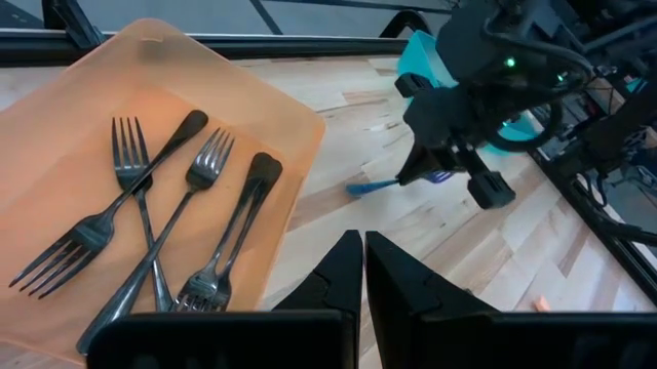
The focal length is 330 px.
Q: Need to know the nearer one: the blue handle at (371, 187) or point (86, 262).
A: point (86, 262)
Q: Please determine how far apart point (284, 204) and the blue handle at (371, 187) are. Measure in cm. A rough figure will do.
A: 13
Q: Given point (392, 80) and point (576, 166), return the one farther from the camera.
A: point (576, 166)
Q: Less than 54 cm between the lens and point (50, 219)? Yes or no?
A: yes
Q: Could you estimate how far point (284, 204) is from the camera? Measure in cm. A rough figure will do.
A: 33
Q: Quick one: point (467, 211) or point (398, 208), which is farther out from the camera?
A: point (467, 211)
